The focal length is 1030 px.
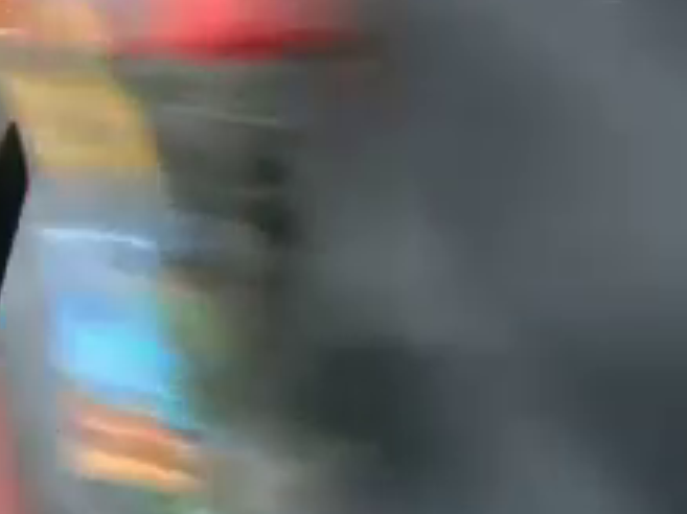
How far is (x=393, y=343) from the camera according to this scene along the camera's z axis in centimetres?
30.5

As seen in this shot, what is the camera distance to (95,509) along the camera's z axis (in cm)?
26.7

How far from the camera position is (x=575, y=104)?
0.835ft

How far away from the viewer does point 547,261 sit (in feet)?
0.95

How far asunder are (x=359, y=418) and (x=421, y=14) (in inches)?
4.85

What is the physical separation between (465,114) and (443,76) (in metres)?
0.01

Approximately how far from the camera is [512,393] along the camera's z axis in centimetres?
29.2

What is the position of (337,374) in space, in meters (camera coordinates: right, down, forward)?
(-0.002, 0.034, 0.297)

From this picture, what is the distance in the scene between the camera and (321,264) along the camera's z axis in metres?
0.33

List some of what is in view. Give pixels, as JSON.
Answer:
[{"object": "blurred can", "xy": [139, 126]}]

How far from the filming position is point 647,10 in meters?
0.22

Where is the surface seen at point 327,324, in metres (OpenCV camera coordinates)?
(-0.005, 0.020, 0.311)

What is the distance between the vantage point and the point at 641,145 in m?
0.24

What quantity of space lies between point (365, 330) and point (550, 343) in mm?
55
